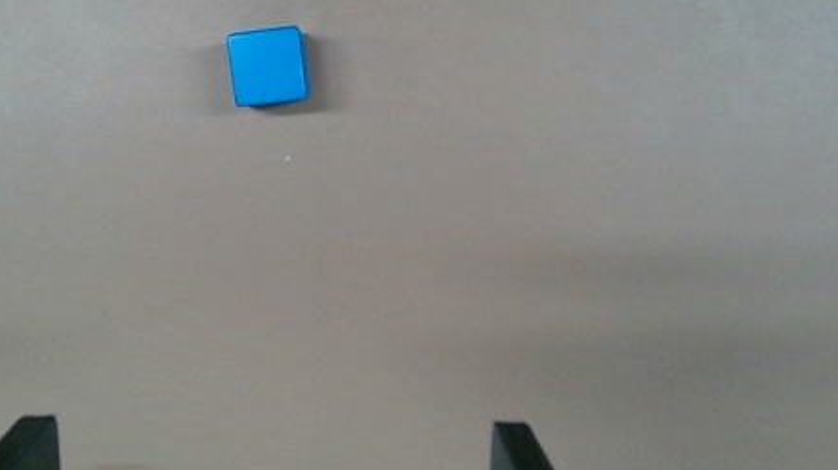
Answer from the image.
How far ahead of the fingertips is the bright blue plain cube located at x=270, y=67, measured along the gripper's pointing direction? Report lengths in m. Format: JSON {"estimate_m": 0.348}
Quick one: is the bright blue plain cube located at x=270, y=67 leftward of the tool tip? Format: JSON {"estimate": true}
